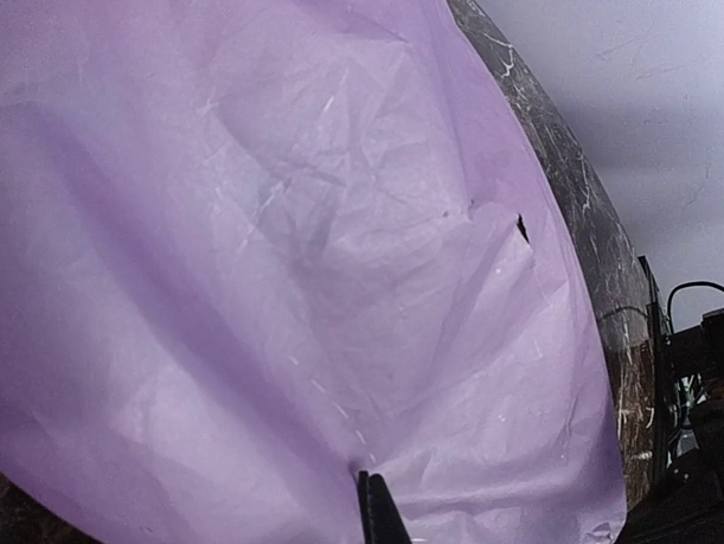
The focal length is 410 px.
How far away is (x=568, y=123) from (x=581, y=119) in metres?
0.022

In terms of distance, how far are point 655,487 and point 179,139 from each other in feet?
0.975

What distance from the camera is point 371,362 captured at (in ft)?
0.360

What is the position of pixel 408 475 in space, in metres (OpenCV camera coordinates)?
(0.013, 0.057, 0.104)

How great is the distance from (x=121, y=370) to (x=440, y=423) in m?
0.088

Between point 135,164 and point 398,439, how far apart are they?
10.0 centimetres

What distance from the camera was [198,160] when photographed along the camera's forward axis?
0.100 metres

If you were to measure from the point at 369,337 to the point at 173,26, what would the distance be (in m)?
0.115

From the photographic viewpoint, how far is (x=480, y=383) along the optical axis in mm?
124

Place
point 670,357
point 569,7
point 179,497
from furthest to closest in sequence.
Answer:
point 569,7, point 670,357, point 179,497

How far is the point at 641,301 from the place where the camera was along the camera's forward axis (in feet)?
1.458

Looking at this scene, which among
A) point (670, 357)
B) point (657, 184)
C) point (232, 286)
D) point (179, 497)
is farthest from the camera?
point (657, 184)

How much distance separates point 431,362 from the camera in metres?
0.118

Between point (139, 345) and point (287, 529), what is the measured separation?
0.151 feet

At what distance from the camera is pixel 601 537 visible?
0.501ft

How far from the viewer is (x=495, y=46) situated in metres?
0.397

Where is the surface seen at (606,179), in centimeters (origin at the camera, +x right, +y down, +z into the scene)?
(38.5, -14.5, 55.2)

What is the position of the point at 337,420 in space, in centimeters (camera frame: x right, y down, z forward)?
(-0.6, 3.7, 9.8)

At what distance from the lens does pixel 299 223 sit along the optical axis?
112 millimetres

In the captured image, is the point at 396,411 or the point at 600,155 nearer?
the point at 396,411

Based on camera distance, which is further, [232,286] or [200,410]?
[232,286]

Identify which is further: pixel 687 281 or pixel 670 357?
pixel 687 281

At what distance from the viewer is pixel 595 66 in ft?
1.554
